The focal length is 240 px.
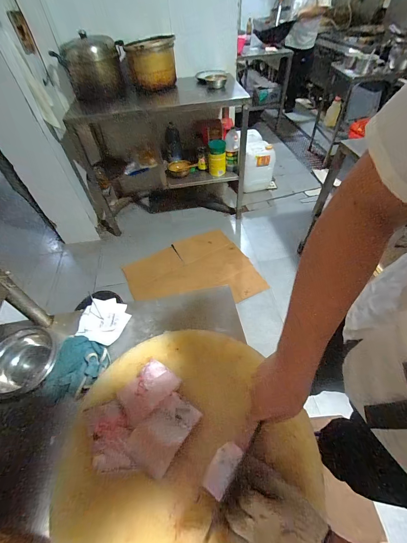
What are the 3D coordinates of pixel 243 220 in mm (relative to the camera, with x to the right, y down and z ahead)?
(340, -431, 2033)

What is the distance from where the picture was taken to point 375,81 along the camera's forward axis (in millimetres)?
1925

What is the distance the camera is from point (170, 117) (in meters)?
1.529

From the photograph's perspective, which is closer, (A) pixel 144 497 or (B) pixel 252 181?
(A) pixel 144 497

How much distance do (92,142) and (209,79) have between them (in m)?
0.823

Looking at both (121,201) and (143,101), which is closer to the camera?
(143,101)

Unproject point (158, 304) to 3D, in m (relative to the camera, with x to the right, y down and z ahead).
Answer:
(-0.129, 0.096, 0.692)

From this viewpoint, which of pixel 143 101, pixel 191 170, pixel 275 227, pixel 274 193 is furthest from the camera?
pixel 274 193

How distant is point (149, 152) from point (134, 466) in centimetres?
182.6

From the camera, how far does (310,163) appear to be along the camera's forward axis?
8.040 feet

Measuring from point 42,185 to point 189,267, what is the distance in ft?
3.797

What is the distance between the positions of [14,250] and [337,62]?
306.8cm

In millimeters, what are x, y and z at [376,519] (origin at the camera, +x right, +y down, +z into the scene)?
(661, 945, 917)

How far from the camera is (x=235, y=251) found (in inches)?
72.27

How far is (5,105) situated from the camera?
1.270 meters

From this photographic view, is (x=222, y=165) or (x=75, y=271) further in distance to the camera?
(x=75, y=271)

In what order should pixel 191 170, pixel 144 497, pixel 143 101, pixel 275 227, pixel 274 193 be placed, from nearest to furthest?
pixel 144 497, pixel 143 101, pixel 191 170, pixel 275 227, pixel 274 193

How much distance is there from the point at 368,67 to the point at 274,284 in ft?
6.193

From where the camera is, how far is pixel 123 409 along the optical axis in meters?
0.473

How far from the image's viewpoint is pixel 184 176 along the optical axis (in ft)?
5.711

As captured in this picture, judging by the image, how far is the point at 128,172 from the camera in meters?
1.829

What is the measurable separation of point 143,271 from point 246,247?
790mm

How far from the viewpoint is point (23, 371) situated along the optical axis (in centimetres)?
57.6
